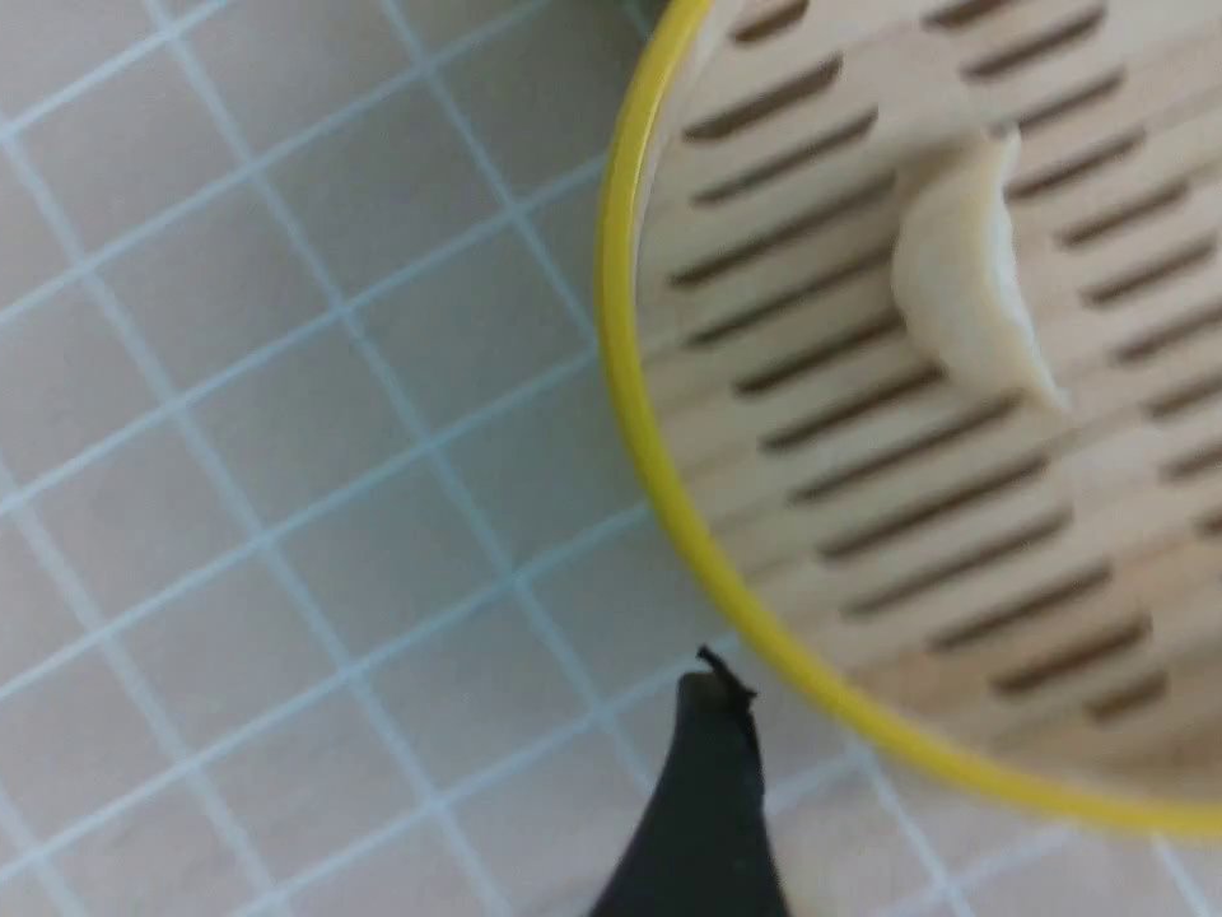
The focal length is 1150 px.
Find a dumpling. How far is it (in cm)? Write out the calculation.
Pixel: (957, 291)
Edge pixels: (945, 156), (988, 393)
Size in pixels = √((988 − 945)² + (393 − 156)²) = 241 px
Real size ≈ 4.7 cm
Depth = focal length × real size ÷ size in pixels = 1150 × 4.7 ÷ 241 = 22.4 cm
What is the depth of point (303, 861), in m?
0.271
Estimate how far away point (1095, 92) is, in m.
0.225
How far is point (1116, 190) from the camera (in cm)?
22.4
